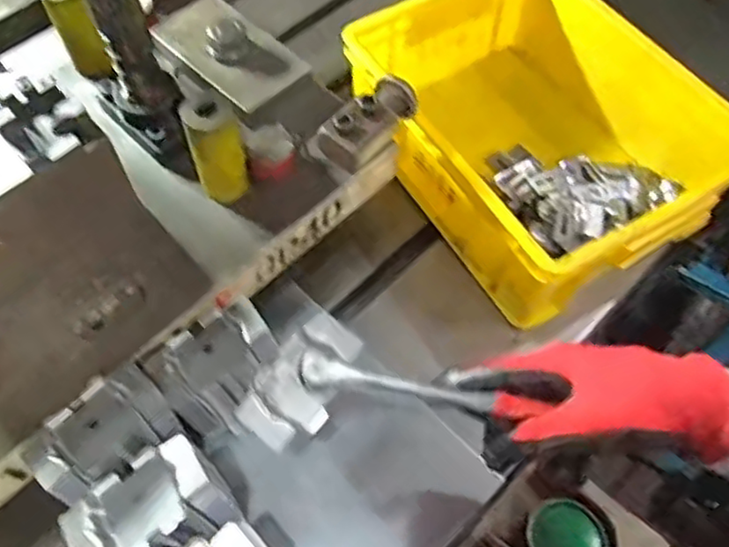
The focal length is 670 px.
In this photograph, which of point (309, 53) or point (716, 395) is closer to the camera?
point (716, 395)

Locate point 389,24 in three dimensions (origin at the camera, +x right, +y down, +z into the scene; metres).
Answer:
(0.027, -0.273, 0.708)

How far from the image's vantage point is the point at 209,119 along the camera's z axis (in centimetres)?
48.8

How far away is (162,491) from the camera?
0.440 meters

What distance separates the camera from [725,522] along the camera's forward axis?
40.2 cm

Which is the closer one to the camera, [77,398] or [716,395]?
[716,395]

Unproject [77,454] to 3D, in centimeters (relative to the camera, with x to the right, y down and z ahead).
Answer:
(-19.3, 12.0, 45.1)

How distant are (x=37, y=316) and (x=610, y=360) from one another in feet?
1.356

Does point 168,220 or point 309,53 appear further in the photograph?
point 309,53

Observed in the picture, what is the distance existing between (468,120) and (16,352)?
0.544m

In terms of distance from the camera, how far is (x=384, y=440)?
1.952 ft

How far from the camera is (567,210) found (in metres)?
0.661

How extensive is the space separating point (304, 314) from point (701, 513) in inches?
13.78

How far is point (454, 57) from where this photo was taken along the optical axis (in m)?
0.795

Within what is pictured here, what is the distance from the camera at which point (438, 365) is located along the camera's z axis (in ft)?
2.087

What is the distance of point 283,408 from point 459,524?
0.216m

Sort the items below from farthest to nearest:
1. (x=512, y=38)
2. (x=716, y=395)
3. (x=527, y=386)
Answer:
(x=512, y=38) → (x=527, y=386) → (x=716, y=395)

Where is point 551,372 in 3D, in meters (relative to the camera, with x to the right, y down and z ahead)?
(0.112, 0.058, 0.416)

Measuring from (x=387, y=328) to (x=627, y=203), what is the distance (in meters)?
0.272

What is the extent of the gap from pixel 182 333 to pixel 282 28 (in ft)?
1.964

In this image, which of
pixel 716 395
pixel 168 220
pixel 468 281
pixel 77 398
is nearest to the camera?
pixel 716 395

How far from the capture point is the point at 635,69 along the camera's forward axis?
0.696 meters

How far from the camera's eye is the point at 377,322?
647mm
